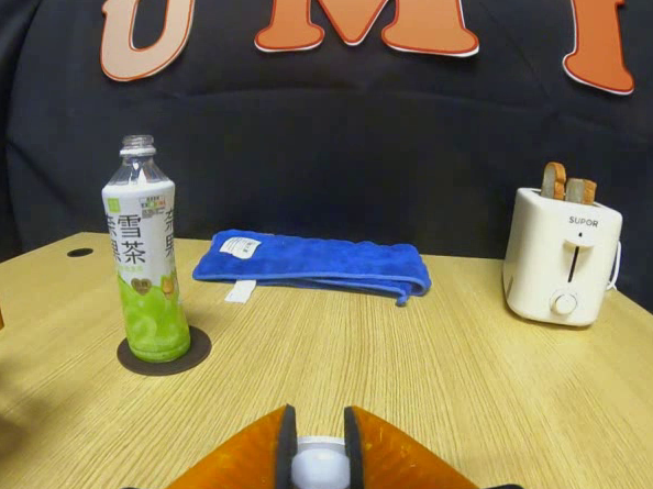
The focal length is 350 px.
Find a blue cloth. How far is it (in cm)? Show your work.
Position in the image: (319, 263)
Endpoints: (202, 257), (429, 276)
Apparent size = √((429 − 202)² + (276 − 257)²) = 228 px
Physical size ≈ 34.6 cm
Distance from the camera = focal length × physical size / apparent size = 350 × 34.6 / 228 = 53.1 cm
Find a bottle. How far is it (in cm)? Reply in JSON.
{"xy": [139, 195], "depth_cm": 22.8}
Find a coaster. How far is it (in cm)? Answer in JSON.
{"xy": [197, 354], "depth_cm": 30.1}
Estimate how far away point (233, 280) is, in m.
0.493
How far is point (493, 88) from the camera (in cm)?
46.0
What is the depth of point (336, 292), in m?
0.463
